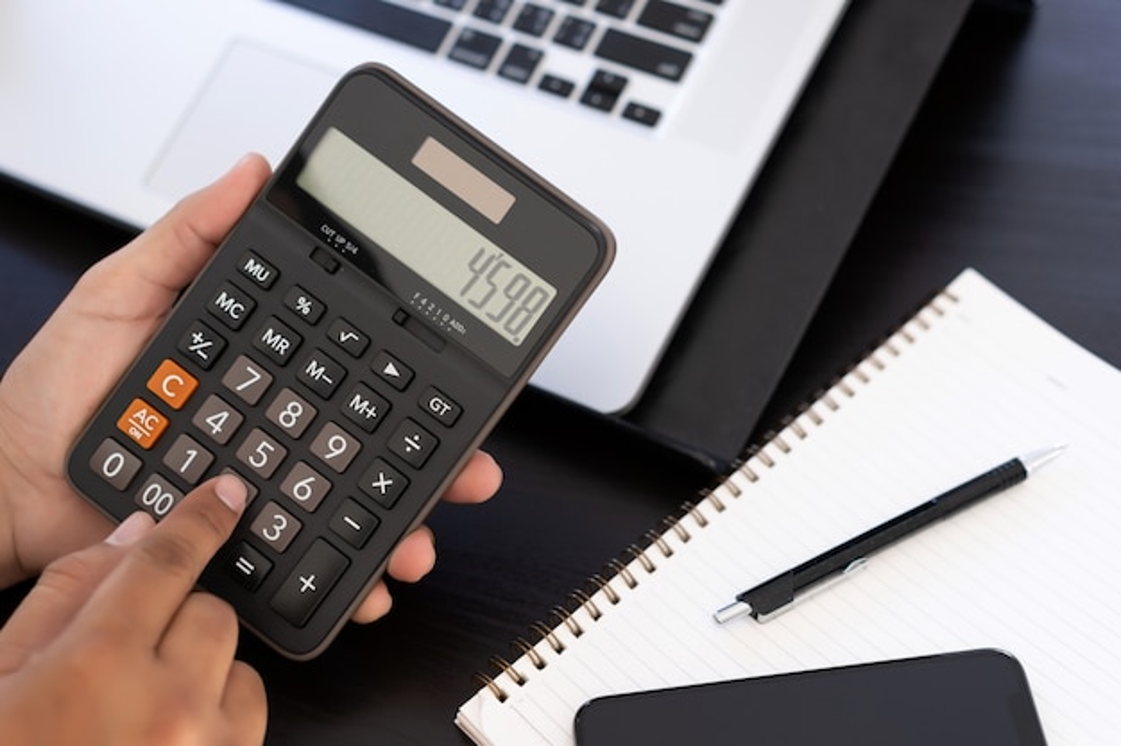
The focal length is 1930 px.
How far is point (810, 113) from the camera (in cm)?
69.6
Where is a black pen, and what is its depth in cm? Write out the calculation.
Location: (876, 539)
Edge pixels: (718, 621), (1062, 446)
Apparent span = √((1062 − 718)² + (621 − 446)²) = 386 px
Real span ≈ 12.1 cm
Distance = focal length × real span / apparent span = 1930 × 12.1 / 386 = 60.5 cm
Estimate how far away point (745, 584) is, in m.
0.609
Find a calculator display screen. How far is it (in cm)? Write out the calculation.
Location: (425, 237)
Edge pixels: (310, 152), (538, 321)
Apparent span = √((538 − 310)² + (321 − 152)²) = 284 px
Real span ≈ 9.0 cm
Distance = focal length × real span / apparent span = 1930 × 9.0 / 284 = 61.2 cm
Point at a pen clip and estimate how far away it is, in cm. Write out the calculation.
Location: (817, 589)
Edge pixels: (760, 621), (867, 560)
Apparent span = √((867 − 760)² + (621 − 560)²) = 123 px
Real span ≈ 3.9 cm
Distance = focal length × real span / apparent span = 1930 × 3.9 / 123 = 61.2 cm
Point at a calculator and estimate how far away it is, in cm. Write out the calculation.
Location: (348, 349)
Edge pixels: (203, 585), (493, 145)
Apparent span = √((493 − 203)² + (585 − 145)²) = 527 px
Real span ≈ 16.7 cm
Distance = focal length × real span / apparent span = 1930 × 16.7 / 527 = 61.2 cm
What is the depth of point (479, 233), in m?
0.605
